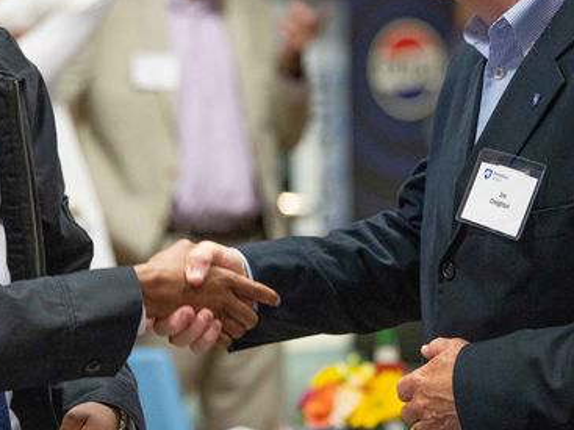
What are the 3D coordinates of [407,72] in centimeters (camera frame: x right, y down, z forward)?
(59, -70, 870)

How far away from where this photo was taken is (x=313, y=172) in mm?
8874

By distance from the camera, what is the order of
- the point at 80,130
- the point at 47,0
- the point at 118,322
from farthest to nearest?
the point at 80,130, the point at 47,0, the point at 118,322

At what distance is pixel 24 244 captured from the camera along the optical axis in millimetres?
2048

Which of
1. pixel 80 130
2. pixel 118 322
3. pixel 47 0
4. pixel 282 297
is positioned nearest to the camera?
pixel 118 322

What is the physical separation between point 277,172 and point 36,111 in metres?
3.44

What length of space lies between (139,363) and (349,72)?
5102mm

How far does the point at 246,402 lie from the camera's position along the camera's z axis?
18.0 ft

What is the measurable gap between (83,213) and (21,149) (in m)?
2.13

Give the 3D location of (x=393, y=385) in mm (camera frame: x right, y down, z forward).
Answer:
(201, 323, 3380)

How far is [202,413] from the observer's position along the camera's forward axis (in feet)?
18.3

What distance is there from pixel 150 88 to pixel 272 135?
1.43 ft

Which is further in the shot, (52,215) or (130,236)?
(130,236)

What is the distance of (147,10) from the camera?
217 inches

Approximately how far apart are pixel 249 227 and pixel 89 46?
750 millimetres

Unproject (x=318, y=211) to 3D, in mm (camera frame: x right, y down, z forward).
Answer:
(157, -16, 8885)

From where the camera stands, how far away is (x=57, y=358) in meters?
1.90

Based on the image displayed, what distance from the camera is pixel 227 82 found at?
5608 millimetres

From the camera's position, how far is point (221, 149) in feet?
18.1

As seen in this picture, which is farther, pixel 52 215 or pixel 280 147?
pixel 280 147

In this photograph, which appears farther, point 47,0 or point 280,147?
point 280,147

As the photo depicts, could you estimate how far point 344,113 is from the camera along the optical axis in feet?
28.9

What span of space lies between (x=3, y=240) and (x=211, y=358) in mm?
3460
